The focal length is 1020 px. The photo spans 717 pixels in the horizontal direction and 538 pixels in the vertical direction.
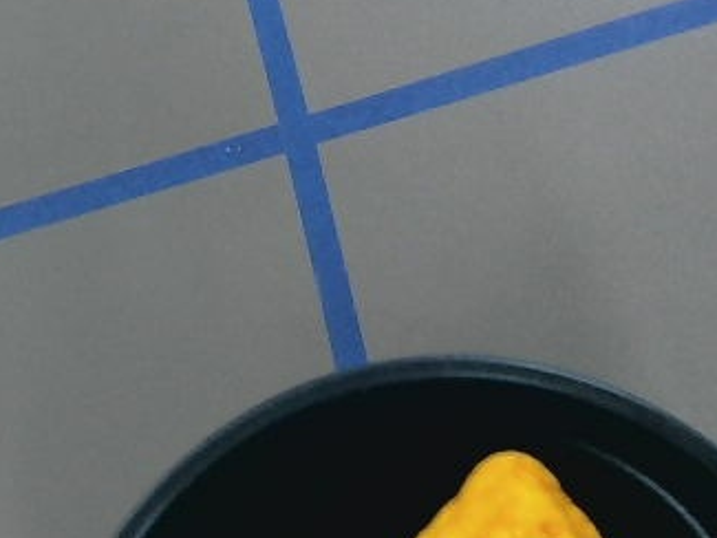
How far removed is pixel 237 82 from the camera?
328 millimetres

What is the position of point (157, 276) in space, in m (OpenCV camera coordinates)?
(-0.062, 0.003, 0.322)

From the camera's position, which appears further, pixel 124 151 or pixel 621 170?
pixel 124 151

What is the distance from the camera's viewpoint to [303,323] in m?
0.309

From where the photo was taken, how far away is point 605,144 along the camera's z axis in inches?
11.82

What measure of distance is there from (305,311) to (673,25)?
14.0 cm

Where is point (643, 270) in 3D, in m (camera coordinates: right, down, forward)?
(0.083, 0.000, 0.291)

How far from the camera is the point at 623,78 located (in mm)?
303

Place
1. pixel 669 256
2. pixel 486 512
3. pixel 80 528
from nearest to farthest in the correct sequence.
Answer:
pixel 486 512, pixel 669 256, pixel 80 528

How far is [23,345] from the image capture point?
0.327m

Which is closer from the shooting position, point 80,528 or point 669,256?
point 669,256

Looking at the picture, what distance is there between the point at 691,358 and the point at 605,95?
82 mm

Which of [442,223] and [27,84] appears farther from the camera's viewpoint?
[27,84]

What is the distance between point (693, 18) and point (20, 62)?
8.51 inches

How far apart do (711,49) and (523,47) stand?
0.056 metres

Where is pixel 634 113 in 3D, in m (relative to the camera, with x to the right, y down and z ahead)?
(0.082, -0.046, 0.300)

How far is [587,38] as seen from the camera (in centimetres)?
30.7

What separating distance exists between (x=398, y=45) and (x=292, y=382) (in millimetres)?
110

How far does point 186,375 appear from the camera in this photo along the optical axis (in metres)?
0.314

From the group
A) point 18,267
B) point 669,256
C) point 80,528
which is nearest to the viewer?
point 669,256

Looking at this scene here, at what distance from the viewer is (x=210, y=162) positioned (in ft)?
1.067

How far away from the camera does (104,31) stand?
1.120ft

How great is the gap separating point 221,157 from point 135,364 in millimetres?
70
